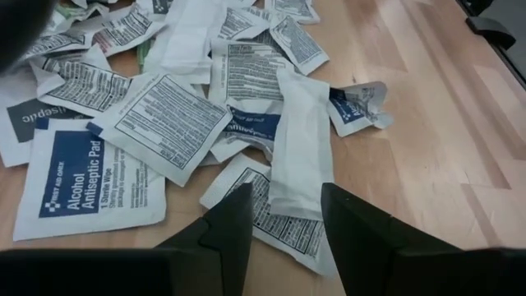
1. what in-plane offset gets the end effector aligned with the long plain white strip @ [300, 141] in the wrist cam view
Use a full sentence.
The gripper is lined up with the long plain white strip @ [300, 141] once it moves 0.008 m right and 0.014 m up.
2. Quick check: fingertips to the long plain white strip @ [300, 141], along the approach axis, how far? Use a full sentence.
In the gripper's forward direction, the gap from the tips to the long plain white strip @ [300, 141] measures 0.032 m.
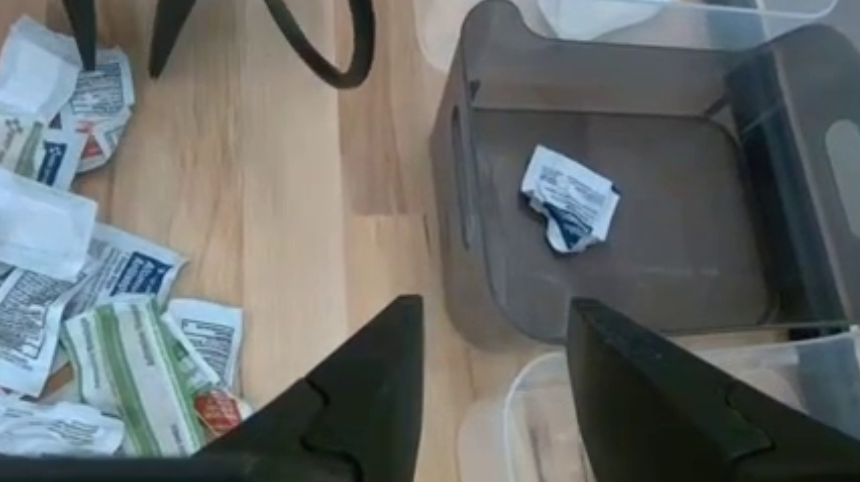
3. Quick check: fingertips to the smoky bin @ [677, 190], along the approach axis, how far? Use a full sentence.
In the gripper's forward direction, the gap from the tips to the smoky bin @ [677, 190] measures 0.229 m.
